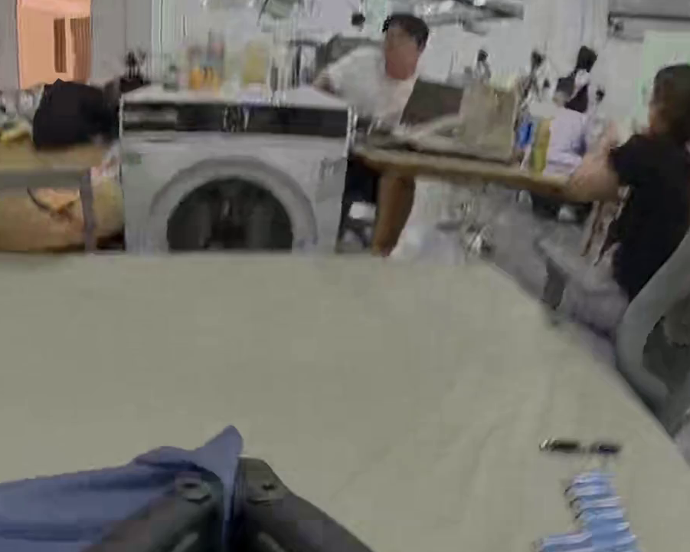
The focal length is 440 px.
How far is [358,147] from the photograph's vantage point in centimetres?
112.1

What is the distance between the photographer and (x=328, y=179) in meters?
1.122

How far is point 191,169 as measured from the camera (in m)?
1.024

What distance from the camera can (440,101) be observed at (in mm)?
1369

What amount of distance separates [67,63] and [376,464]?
650.9 cm

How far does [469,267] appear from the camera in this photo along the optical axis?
0.978 metres

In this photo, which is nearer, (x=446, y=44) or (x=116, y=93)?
(x=116, y=93)

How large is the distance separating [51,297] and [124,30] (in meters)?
5.631

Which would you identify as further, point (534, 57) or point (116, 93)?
point (534, 57)

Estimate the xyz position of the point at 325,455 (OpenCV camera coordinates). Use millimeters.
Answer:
(-14, 187, 433)

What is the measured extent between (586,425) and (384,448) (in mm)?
308

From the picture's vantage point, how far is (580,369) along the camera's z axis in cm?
66.6

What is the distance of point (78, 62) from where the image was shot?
473.2 centimetres

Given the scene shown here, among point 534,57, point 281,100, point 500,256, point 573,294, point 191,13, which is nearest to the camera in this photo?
point 573,294

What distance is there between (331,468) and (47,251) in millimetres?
1083

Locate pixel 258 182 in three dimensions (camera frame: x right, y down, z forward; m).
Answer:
(-0.218, -0.242, 1.094)

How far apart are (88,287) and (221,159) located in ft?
1.687

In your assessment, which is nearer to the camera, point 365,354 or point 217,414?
point 217,414

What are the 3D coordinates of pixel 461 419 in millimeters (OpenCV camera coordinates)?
(151, 174, 520)

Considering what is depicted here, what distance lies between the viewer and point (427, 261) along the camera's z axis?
0.965 meters

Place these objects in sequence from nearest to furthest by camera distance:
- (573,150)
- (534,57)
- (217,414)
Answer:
1. (217,414)
2. (573,150)
3. (534,57)

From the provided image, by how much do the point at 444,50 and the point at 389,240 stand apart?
22.094 ft

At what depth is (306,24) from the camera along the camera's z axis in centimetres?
679.1
